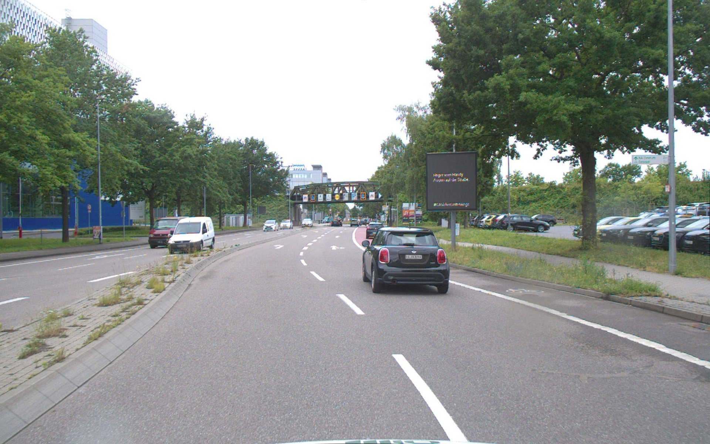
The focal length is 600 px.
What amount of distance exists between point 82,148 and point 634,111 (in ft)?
109

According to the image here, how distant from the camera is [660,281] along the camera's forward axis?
14.4 meters

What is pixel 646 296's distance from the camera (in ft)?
39.4

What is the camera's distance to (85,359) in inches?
236

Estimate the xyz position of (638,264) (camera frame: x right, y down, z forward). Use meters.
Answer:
(8.72, 1.37, 18.73)

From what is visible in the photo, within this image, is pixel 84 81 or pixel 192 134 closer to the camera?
pixel 84 81

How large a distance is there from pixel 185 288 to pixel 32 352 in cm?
728

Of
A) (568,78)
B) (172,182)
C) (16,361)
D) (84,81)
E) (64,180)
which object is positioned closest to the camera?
(16,361)

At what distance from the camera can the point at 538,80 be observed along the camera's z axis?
71.1 ft

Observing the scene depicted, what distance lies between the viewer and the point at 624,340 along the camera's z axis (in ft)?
26.1

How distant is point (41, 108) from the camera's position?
37.4 m

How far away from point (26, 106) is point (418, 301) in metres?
32.7

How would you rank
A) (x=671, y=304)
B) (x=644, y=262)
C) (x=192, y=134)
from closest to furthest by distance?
(x=671, y=304), (x=644, y=262), (x=192, y=134)

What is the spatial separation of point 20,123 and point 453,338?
34682 mm

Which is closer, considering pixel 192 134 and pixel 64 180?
pixel 64 180

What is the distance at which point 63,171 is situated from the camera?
1484 inches

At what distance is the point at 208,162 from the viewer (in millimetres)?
69729

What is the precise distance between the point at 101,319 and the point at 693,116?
21.6 m

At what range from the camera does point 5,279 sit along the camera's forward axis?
60.9ft

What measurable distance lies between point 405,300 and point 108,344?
6321 mm

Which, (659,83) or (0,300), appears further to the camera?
(659,83)

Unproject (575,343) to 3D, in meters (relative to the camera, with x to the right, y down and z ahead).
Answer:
(2.78, 1.54, 7.75)

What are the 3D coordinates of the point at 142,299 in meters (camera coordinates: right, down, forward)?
(-3.56, 1.26, 9.75)
